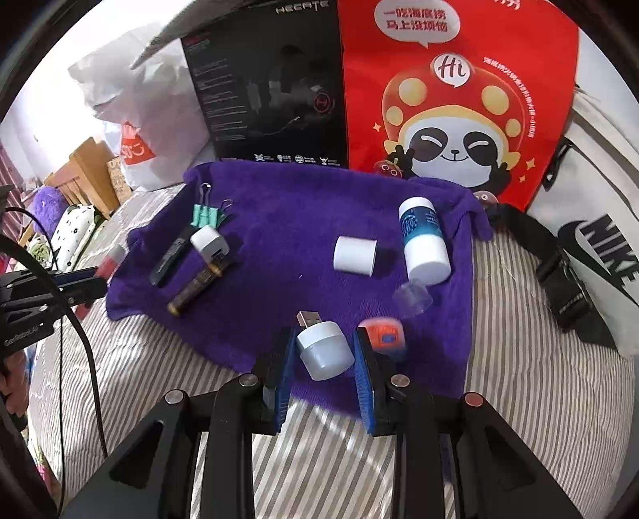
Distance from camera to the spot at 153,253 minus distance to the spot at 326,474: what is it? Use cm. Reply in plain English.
10.9 cm farther.
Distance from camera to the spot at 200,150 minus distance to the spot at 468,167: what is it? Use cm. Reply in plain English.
11.4 cm farther.
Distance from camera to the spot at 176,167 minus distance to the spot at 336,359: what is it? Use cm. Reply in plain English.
21.1 cm farther.
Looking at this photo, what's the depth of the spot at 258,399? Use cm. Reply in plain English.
Depth: 7.3 cm.
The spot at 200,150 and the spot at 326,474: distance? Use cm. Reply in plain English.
Around 43.4 cm.
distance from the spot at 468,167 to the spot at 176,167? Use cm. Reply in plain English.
The distance is about 40.4 cm.
